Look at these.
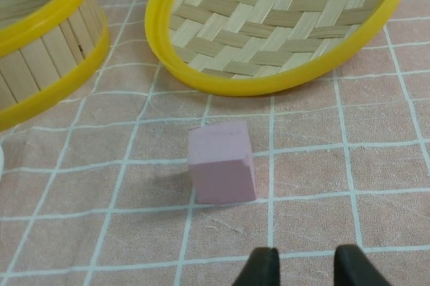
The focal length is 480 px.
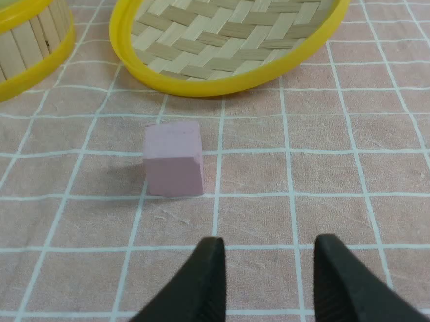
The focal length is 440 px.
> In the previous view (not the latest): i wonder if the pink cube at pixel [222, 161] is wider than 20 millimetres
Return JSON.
{"estimate": true}
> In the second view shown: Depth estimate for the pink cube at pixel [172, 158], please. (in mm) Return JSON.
{"estimate_mm": 263}
